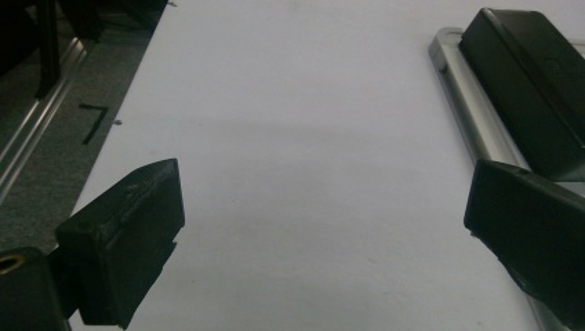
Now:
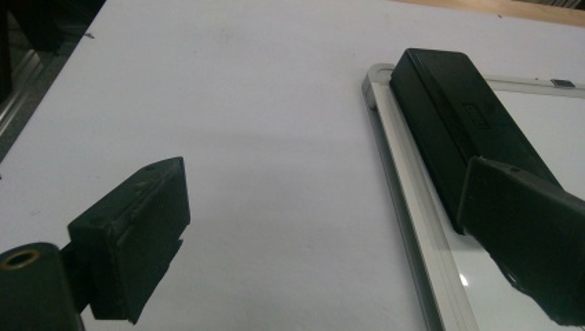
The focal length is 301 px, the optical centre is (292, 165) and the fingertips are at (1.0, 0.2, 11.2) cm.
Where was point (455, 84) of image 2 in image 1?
[535, 41]
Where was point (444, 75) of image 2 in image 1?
[523, 32]
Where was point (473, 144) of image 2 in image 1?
[560, 94]
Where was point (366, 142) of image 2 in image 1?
[438, 103]
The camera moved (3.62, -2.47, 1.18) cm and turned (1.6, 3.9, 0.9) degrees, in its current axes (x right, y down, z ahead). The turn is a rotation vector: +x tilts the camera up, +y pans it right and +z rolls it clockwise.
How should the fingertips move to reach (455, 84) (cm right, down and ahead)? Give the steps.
Match in image 1: (535, 41)
Lens distortion: small
With the camera's turn undone = (535, 41) rotated by (-1.6, -3.9, -0.9) degrees = (499, 53)
Shift in x = 499 - 455 = 44 px
Pixels from centre = 499 - 292 = 207 px
Depth = (focal length * move right - pixels from centre * move ahead) / shift = (301 * 3.62 - 207 * 1.18) / 44 = (1089.62 - 244.26) / 44 = 845.36 / 44 = 19.2 cm
Right of the camera = (x - centre x) * depth / focal length = (455 - 292) * 19.2 / 301 = 10.4 cm
Down from the camera = (y - centre y) * depth / focal length = (84 - 165) * 19.2 / 301 = -5.2 cm
Offset = (right, down, depth) - fingertips = (10.4, -5.2, 19.2) - (1.0, 0.2, 11.2) = (9.4, -5.4, 8.0) cm
Is that point where the fingertips would close? no
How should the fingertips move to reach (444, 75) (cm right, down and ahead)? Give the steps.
Match in image 1: (523, 32)
Lens distortion: small
With the camera's turn undone = (523, 32) rotated by (-1.6, -3.9, -0.9) degrees = (488, 45)
Shift in x = 488 - 444 = 44 px
Pixels from centre = 488 - 292 = 196 px
Depth = (focal length * move right - pixels from centre * move ahead) / shift = (301 * 3.62 - 196 * 1.18) / 44 = (1089.62 - 231.28) / 44 = 858.34 / 44 = 19.5 cm
Right of the camera = (x - centre x) * depth / focal length = (444 - 292) * 19.5 / 301 = 9.8 cm
Down from the camera = (y - centre y) * depth / focal length = (75 - 165) * 19.5 / 301 = -5.8 cm
Offset = (right, down, depth) - fingertips = (9.8, -5.8, 19.5) - (1.0, 0.2, 11.2) = (8.8, -6.0, 8.3) cm
Is that point where the fingertips would close? no
